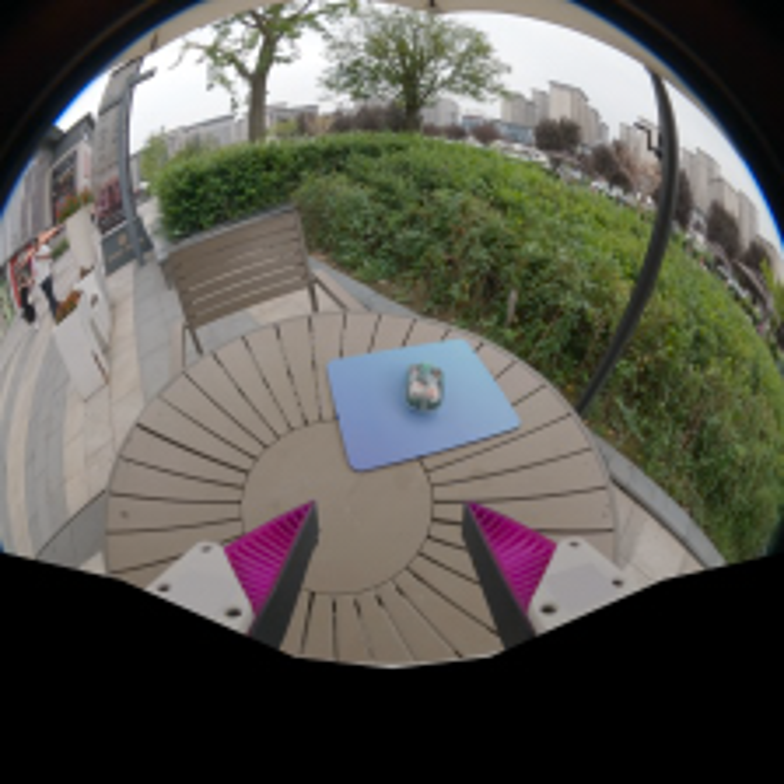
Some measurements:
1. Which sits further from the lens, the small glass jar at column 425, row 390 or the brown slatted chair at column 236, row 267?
brown slatted chair
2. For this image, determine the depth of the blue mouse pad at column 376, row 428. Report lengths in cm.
42.6
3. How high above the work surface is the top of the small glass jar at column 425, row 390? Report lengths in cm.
3.4
